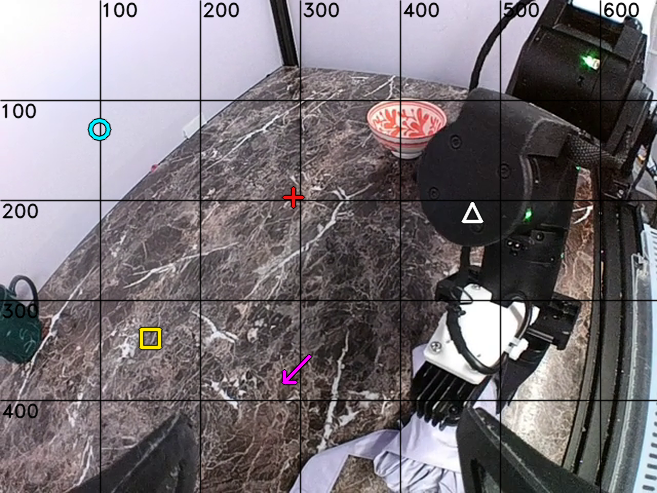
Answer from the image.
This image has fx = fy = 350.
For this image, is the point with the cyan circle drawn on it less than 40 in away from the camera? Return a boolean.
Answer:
True
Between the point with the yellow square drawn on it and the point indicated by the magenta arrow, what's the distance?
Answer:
6.8 in
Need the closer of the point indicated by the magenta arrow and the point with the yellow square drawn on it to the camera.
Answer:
The point indicated by the magenta arrow
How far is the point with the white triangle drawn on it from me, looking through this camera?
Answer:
5.7 in
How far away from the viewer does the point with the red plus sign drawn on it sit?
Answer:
18.8 in
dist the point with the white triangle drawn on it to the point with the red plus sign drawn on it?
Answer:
13.8 in
